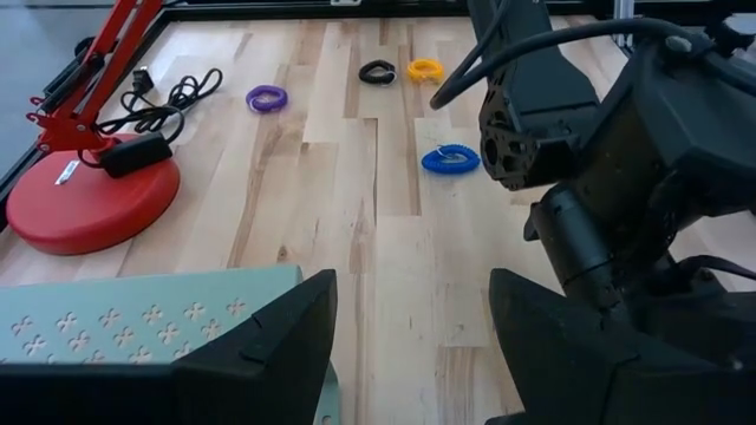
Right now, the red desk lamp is 38 cm from the gripper tips.
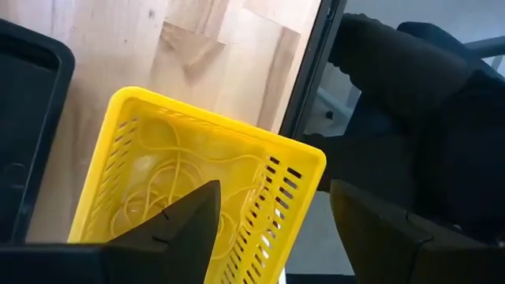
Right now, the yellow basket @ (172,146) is 9 cm from the gripper tips.
